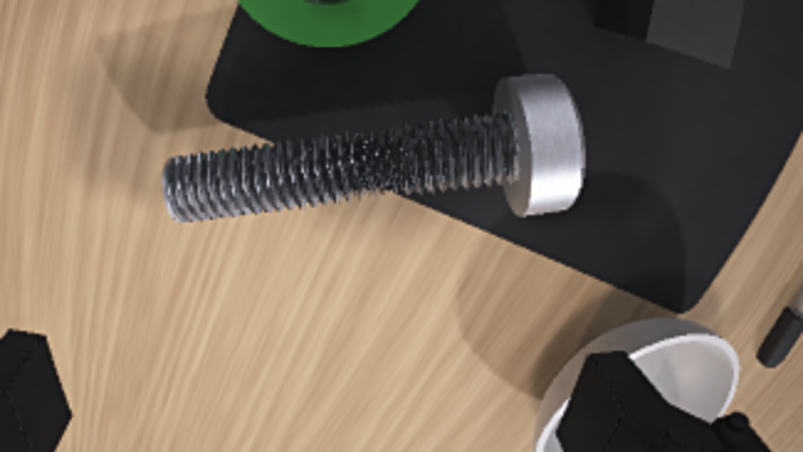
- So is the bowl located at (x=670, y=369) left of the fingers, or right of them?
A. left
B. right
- B. right
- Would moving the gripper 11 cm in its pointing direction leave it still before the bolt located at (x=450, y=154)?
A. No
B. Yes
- A. No
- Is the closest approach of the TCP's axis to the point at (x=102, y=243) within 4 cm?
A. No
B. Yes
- A. No
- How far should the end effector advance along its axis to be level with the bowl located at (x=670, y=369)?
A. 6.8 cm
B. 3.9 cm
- A. 6.8 cm
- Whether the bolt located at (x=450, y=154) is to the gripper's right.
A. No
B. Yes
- B. Yes
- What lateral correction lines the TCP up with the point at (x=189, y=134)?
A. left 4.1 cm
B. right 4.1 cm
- A. left 4.1 cm
